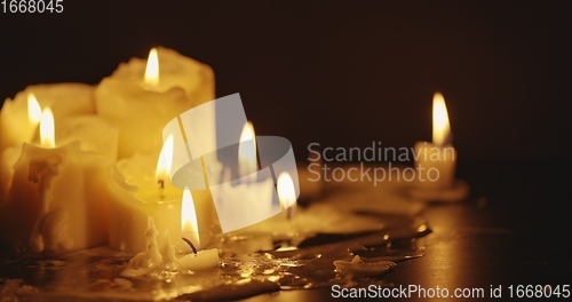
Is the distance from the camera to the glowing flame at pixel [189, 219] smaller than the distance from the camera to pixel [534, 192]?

yes

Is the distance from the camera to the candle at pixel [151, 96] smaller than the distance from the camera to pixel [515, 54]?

yes

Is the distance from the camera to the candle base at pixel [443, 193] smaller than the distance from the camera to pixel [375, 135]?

yes

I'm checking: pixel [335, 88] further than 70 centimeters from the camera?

yes

